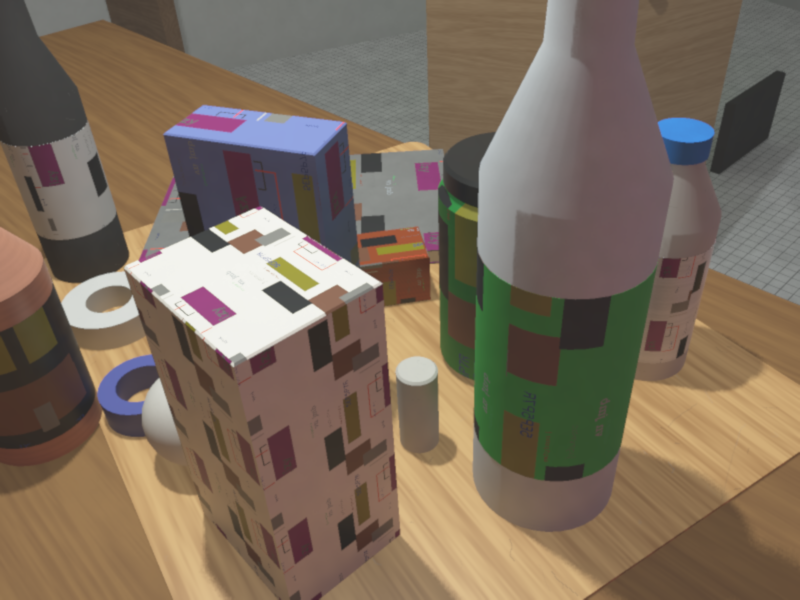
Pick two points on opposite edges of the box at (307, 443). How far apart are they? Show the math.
Real size ≈ 18.0 cm
Endpoints: (234, 218), (350, 574)
Size in pixels = √((350 − 234)² + (574 − 218)²) = 374 px
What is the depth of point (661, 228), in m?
0.29
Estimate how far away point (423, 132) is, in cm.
247.0
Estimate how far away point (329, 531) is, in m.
0.34
